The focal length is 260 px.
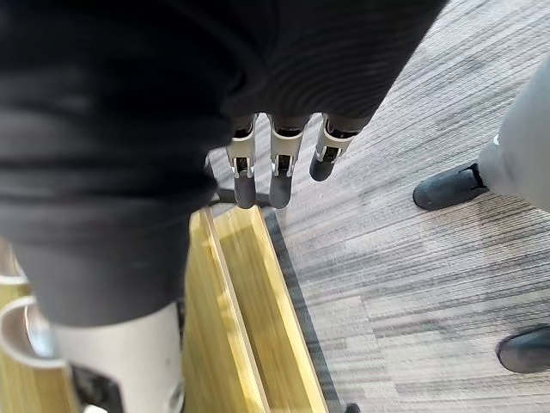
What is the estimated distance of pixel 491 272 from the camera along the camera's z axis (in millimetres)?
459

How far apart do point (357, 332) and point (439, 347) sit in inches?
6.13

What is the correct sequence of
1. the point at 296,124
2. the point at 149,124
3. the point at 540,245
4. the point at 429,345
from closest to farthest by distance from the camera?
the point at 149,124, the point at 296,124, the point at 540,245, the point at 429,345

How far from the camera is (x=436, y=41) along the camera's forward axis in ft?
1.61

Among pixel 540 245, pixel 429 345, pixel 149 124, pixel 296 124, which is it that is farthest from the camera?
pixel 429 345

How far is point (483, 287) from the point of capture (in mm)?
465

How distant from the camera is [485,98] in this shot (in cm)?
45.4

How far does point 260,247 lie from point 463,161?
432 mm

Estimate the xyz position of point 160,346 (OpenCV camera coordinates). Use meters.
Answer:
(-0.026, 0.031, 0.062)

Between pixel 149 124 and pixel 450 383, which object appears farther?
pixel 450 383

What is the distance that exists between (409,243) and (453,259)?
0.255 feet

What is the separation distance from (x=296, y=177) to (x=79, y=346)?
24.71 inches

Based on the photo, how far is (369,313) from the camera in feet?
1.88

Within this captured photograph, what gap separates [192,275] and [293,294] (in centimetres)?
32.0

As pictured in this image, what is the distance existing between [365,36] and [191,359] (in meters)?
0.44

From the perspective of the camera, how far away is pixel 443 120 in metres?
0.49

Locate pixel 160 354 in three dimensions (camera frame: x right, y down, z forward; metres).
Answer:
(-0.026, 0.033, 0.062)

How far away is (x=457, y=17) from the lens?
1.552 feet

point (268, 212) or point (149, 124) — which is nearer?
point (149, 124)

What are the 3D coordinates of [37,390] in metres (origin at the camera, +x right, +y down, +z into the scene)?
(-0.312, 0.236, 0.343)

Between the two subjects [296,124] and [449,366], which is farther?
[449,366]

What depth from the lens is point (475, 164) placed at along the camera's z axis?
0.44 meters

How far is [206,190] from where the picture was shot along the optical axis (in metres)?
0.06
